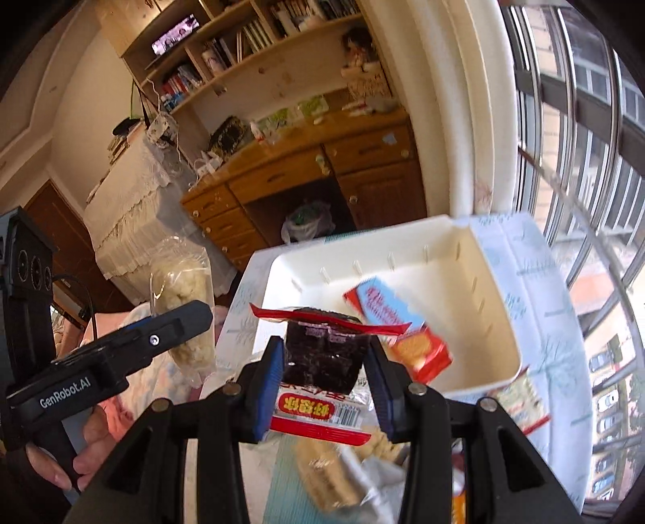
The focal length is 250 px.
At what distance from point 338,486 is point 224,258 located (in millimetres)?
1561

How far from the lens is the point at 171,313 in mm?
112

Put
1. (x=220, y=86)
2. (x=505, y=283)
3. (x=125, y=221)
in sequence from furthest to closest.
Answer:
1. (x=125, y=221)
2. (x=220, y=86)
3. (x=505, y=283)

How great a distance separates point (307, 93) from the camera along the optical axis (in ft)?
3.59

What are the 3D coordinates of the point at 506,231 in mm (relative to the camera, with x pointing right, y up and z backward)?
(340, 86, -362)

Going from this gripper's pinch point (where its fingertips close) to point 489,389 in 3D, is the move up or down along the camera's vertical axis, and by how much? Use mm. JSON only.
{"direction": "down", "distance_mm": 70}

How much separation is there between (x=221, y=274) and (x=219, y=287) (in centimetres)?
9.1

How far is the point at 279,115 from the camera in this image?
1219 mm

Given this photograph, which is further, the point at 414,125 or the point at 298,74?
the point at 298,74

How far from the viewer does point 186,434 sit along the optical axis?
6.2 cm

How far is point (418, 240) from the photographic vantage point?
14.27 inches

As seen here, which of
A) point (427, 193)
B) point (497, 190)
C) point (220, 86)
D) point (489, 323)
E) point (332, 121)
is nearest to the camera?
point (489, 323)

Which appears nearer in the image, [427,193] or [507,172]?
[507,172]

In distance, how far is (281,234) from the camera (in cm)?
143.3

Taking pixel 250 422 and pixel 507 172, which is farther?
pixel 507 172

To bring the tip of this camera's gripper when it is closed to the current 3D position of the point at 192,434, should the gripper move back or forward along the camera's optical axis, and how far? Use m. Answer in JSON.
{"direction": "back", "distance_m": 0.066}

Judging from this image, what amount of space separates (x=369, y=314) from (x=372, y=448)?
0.17 meters

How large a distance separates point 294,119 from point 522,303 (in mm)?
1439

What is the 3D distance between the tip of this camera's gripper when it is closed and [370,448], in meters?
0.20

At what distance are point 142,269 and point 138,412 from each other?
4.255 ft

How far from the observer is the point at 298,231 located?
4.561 feet

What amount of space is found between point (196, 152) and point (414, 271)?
1469 millimetres

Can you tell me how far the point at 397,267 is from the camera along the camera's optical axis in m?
0.41

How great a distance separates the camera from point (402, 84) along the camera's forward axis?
12.45 inches

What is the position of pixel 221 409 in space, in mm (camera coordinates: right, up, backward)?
(-33, -42, -66)

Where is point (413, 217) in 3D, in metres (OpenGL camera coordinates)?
(0.406, 0.273, -1.040)

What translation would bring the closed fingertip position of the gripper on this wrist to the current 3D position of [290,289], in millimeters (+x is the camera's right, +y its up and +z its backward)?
(-60, 16, -307)
